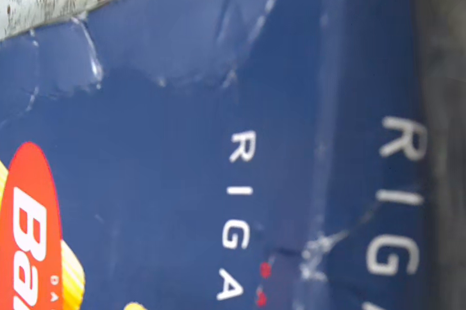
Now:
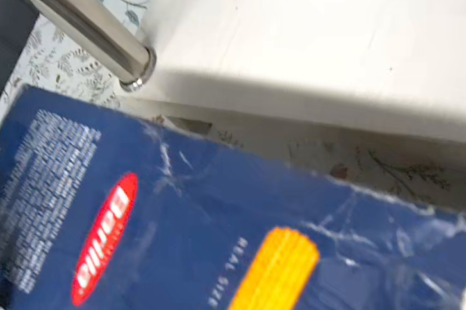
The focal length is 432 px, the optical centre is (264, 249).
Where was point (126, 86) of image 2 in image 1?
out of view
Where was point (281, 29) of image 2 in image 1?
out of view
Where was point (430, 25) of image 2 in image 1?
out of view
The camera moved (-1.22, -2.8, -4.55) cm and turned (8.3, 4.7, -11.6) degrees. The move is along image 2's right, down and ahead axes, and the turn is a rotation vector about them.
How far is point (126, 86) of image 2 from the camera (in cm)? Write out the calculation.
In image 1: out of view, so can't triangulate
Depth ≈ 27.2 cm
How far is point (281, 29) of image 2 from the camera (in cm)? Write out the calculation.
In image 1: out of view, so can't triangulate
Depth ≈ 22.4 cm
